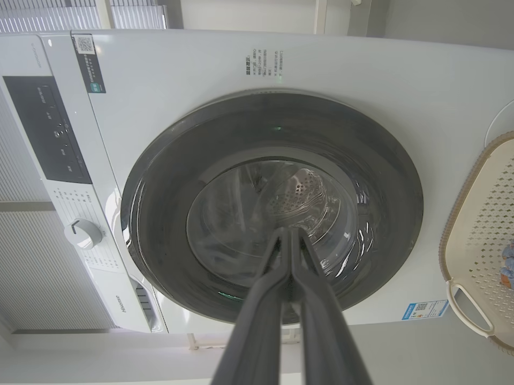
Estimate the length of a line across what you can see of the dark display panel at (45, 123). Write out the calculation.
True size ≈ 14.9 cm
Opposite edges: (28, 76), (66, 181)
Apparent size = √((66 − 28)² + (181 − 76)²) = 112 px
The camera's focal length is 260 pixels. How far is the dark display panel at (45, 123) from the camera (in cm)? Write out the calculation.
Depth = focal length × true size ÷ apparent size = 260 × 14.9 ÷ 112 = 34.6 cm
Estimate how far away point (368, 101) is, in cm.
36.3
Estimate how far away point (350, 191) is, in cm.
42.3
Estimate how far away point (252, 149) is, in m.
0.36
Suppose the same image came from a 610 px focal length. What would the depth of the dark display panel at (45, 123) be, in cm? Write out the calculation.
Depth = focal length × true size ÷ apparent size = 610 × 14.9 ÷ 112 = 81.2 cm
